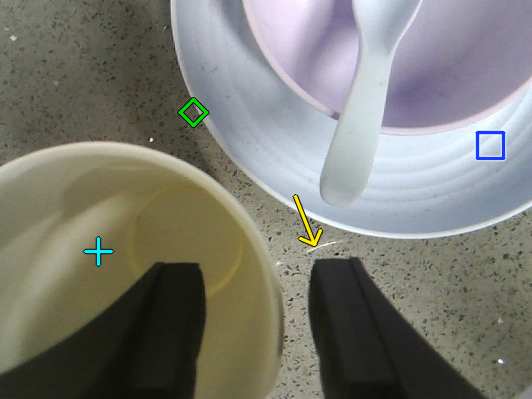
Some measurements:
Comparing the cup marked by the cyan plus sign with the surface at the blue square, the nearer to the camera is the cup marked by the cyan plus sign.
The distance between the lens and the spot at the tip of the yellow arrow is 22.9 centimetres.
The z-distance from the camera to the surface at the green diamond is 22.4 centimetres.
